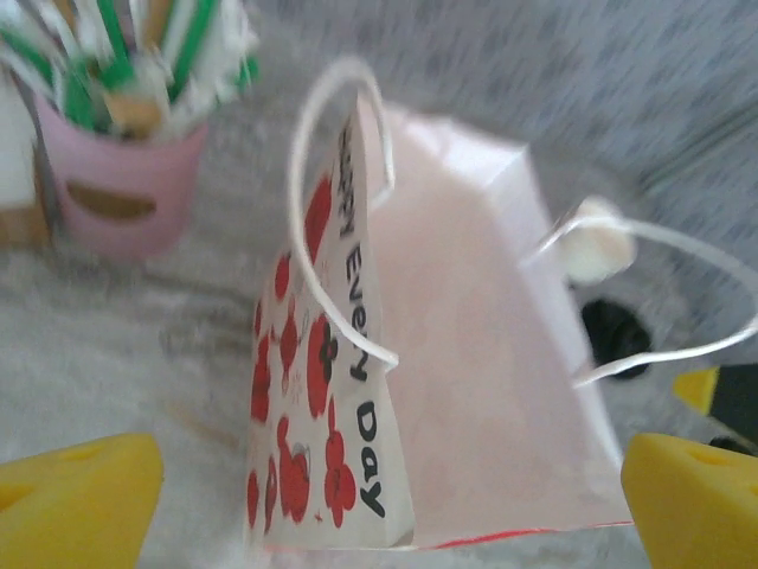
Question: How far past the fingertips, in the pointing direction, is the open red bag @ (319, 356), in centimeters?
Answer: 13.9 centimeters.

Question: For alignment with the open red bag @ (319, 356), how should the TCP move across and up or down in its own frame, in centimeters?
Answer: 3.8 centimeters to the left; 6.9 centimeters down.

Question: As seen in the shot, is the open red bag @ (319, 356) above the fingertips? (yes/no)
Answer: Yes.

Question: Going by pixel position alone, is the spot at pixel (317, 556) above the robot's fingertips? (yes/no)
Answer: No.

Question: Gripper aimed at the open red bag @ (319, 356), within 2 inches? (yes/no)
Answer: No.

